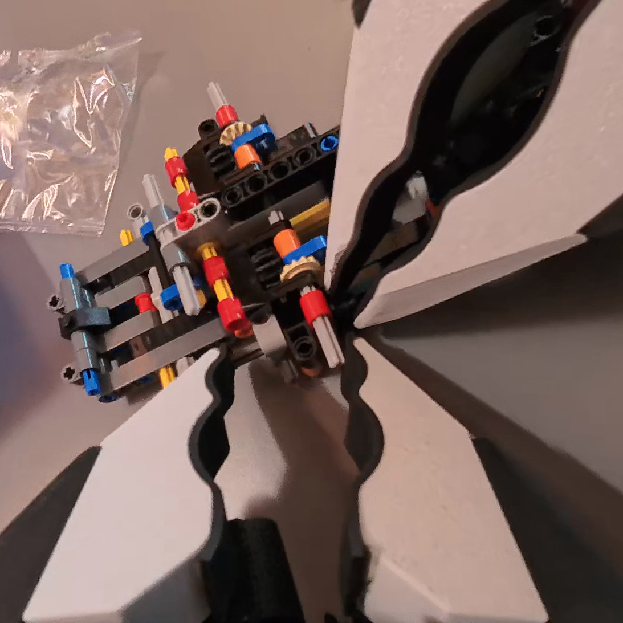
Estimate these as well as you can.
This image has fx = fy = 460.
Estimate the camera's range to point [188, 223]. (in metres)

roughly 0.145 metres

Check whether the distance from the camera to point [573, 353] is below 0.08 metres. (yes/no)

no

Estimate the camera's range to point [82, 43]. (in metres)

roughly 0.261 metres

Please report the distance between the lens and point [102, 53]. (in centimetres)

roughly 24.1 centimetres

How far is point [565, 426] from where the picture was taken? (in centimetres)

roughly 12.9 centimetres

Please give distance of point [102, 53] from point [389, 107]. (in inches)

roughly 7.6 inches

